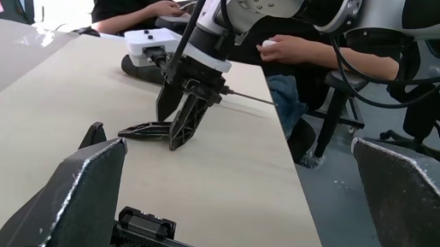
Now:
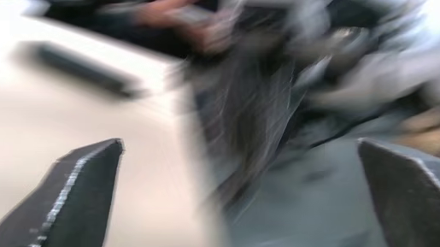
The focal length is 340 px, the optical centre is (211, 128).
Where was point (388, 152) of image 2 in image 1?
on the gripper
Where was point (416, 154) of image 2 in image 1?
on the gripper
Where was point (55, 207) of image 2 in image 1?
on the gripper
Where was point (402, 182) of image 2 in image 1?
on the gripper
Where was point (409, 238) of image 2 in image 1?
on the gripper
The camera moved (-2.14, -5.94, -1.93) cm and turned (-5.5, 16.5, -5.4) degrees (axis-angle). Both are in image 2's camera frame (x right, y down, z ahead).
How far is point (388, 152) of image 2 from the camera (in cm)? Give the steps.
Match in image 1: it moves with the camera, so can't triangulate
Estimated depth ≈ 8.7 cm
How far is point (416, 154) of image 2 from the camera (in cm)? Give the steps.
Match in image 1: it moves with the camera, so can't triangulate
Estimated depth ≈ 8.0 cm
